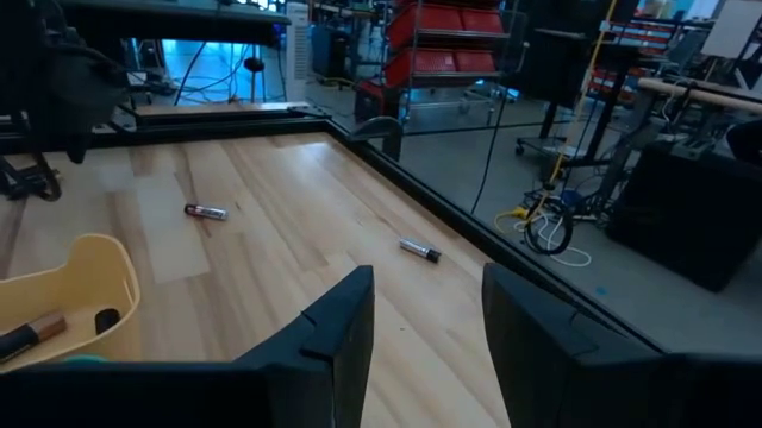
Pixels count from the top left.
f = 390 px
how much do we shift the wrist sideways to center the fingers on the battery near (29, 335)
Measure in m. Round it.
0.23 metres left
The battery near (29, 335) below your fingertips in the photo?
yes
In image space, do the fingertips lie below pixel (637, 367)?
no
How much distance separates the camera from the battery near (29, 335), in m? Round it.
0.24 metres
